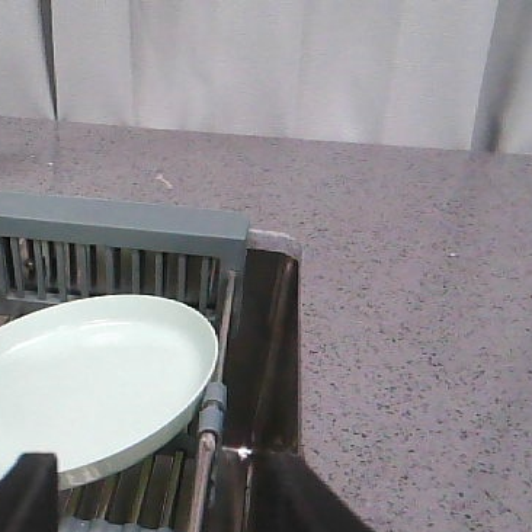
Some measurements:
### is the plate left of the jaws
Answer yes or no.
yes

### How much does the wrist need to advance for the fingertips to be even with the plate? In inches, please.
12

